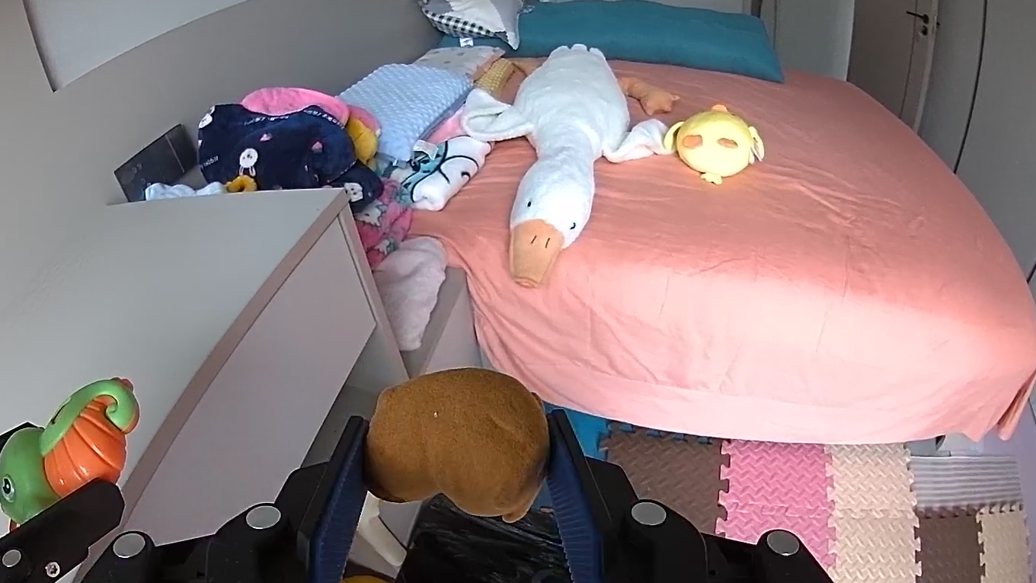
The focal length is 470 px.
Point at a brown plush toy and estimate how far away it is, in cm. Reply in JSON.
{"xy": [458, 438], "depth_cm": 9.4}
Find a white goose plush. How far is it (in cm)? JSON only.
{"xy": [564, 141], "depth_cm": 86.2}
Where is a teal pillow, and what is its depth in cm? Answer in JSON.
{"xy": [648, 27], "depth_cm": 145.9}
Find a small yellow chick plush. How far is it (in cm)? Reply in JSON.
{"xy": [717, 141], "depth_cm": 83.7}
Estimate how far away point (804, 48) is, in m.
2.629
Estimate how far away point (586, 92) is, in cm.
94.7
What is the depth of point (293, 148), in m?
0.646
